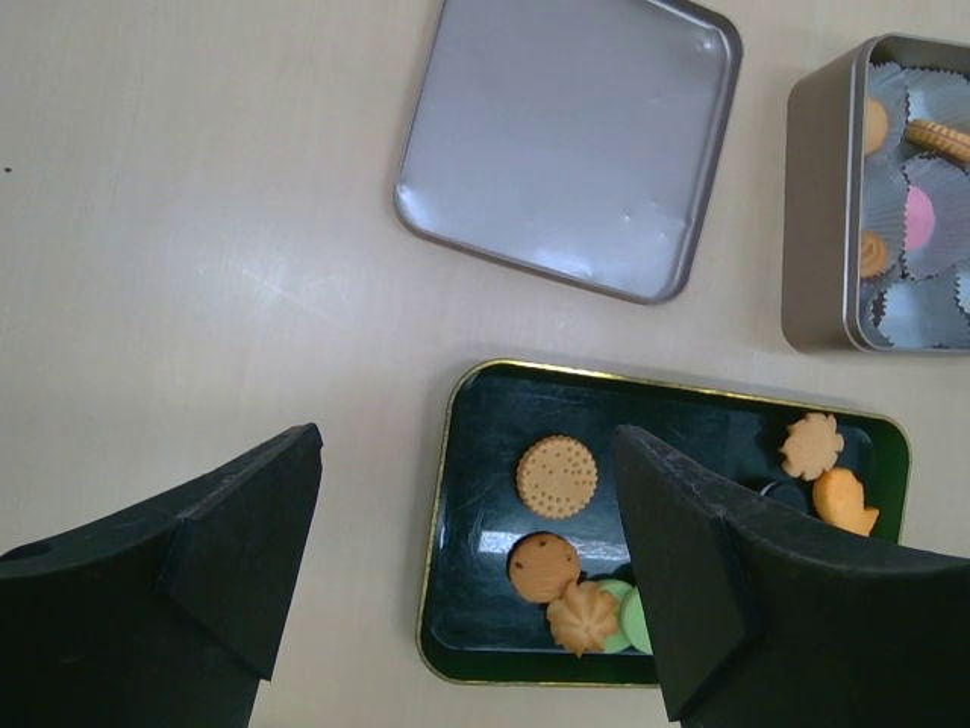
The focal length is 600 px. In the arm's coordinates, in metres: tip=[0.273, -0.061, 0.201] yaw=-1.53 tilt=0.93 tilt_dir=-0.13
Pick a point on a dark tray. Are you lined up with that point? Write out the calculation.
Dark tray: pixel (479, 636)
Going straight down, the gripper lands at: (403, 409)
Gap right in the picture ≈ 0.044 m
Gap up in the picture ≈ -0.135 m
Picture right, in the arm's axes = (cos(yaw), sin(yaw)) = (cos(-1.53), sin(-1.53)) = (0.041, -0.999)
Picture up, in the arm's axes = (-sin(yaw), cos(yaw)) = (0.999, 0.041)
Move = gap right × picture right + gap up × picture up = 0.044 × (0.041, -0.999) + (-0.135) × (0.999, 0.041) = (-0.133, -0.049) m
Goal = tip + move = (0.273, -0.061) + (-0.133, -0.049) = (0.140, -0.110) m
Length of the move = √((-0.133)² + (-0.049)²) = 0.142 m
Lined up (within 0.02 m)? 0.142 ≥ 0.02, so no
